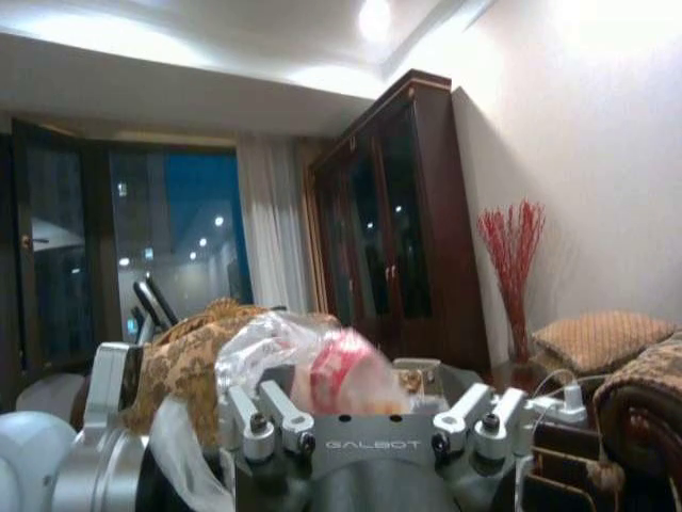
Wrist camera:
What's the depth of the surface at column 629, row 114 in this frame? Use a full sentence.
The depth of the surface at column 629, row 114 is 1.73 meters.

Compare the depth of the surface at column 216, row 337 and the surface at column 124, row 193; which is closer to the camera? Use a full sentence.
Of the surface at column 216, row 337 and the surface at column 124, row 193, the one in front from the camera's view is the surface at column 216, row 337.

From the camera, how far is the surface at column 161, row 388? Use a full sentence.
The distance from the camera to the surface at column 161, row 388 comes out to 1.16 meters.

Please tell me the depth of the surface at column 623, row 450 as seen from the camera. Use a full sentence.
Measured from the camera, the surface at column 623, row 450 is 1.06 meters away.

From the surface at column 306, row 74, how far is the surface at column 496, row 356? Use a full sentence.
The distance separating the surface at column 306, row 74 and the surface at column 496, row 356 is roughly 2.13 meters.

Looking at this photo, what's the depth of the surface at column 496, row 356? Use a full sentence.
From the viewpoint of this photo, the surface at column 496, row 356 is 2.45 meters away.

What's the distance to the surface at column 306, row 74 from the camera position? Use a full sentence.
The range from the camera to the surface at column 306, row 74 is 2.72 meters.

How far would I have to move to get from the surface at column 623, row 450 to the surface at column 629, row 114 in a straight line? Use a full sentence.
The distance from the surface at column 623, row 450 to the surface at column 629, row 114 is 1.32 meters.

